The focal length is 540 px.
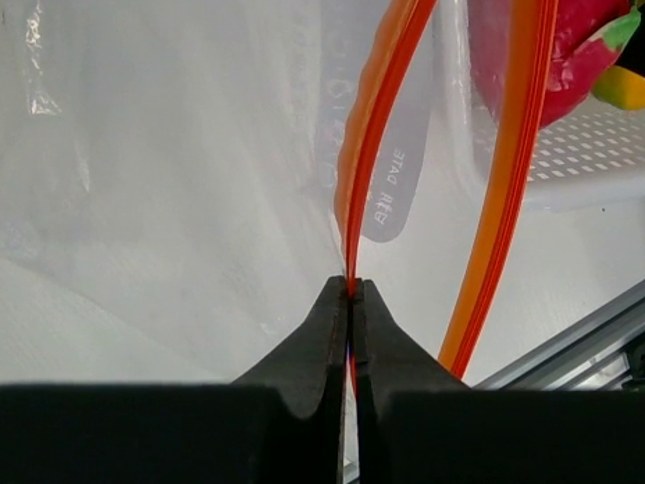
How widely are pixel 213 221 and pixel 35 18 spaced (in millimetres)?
151

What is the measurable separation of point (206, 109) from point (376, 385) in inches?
11.43

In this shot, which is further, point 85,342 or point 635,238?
point 635,238

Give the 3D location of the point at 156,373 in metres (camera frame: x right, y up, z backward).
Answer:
(-0.114, -0.091, -0.388)

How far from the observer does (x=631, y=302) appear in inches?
18.80

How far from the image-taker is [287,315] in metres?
0.397

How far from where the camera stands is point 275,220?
1.217ft

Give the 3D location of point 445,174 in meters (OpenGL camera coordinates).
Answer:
(0.090, 0.049, -0.389)

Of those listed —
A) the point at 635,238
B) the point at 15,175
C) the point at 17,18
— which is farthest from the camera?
the point at 635,238

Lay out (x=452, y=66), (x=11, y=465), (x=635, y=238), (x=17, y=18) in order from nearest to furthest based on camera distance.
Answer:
(x=11, y=465) → (x=452, y=66) → (x=17, y=18) → (x=635, y=238)

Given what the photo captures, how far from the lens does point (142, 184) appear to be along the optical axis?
0.343m

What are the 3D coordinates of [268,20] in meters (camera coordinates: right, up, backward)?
(-0.032, 0.135, -0.328)

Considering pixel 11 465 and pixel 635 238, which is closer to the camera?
pixel 11 465

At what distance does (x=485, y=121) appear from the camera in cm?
33.3

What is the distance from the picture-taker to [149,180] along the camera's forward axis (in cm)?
34.3

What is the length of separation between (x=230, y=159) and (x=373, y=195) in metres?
0.102

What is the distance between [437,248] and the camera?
0.408 metres

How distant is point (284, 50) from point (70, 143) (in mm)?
139

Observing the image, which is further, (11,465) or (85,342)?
(85,342)

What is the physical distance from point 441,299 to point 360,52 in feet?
0.650

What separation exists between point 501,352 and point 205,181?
0.284 m

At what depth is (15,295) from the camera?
13.69 inches

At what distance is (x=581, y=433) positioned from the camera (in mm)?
31
